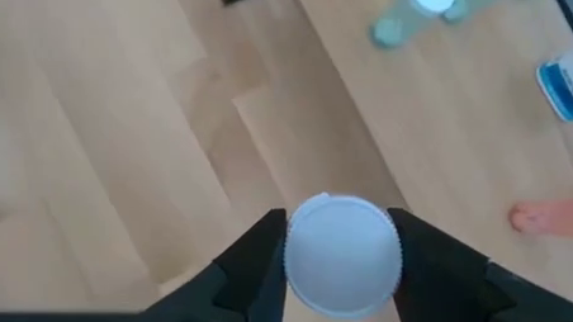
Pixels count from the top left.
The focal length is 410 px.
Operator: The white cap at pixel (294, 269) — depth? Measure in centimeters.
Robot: Approximately 9.3 centimeters.
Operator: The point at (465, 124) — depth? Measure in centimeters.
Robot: Approximately 29.3 centimeters.
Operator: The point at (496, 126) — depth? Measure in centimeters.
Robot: Approximately 29.9 centimeters.
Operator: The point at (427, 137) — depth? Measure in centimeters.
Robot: Approximately 28.4 centimeters.
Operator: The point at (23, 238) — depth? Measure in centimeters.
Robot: Approximately 34.8 centimeters.
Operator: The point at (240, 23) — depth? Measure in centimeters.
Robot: Approximately 41.7 centimeters.
